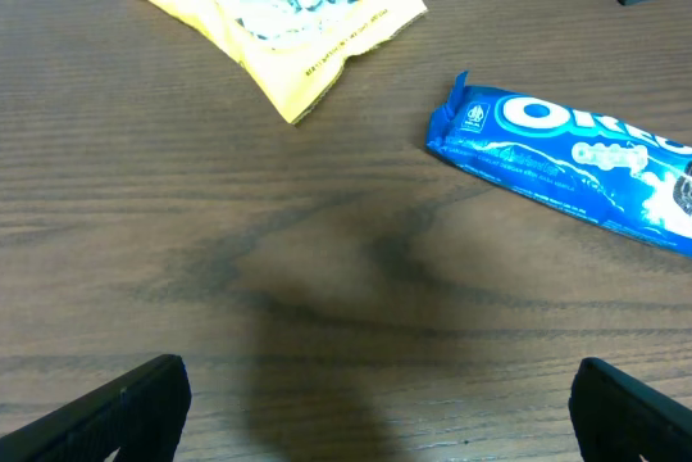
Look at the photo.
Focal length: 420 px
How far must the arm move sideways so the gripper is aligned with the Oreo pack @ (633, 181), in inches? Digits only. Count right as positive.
+4.4

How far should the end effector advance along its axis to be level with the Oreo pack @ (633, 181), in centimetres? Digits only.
10.1

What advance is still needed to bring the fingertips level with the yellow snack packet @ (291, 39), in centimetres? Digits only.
17.3

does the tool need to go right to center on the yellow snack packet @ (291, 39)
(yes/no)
No.

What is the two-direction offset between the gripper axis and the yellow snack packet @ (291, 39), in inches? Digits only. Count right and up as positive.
[-1.8, +2.6]

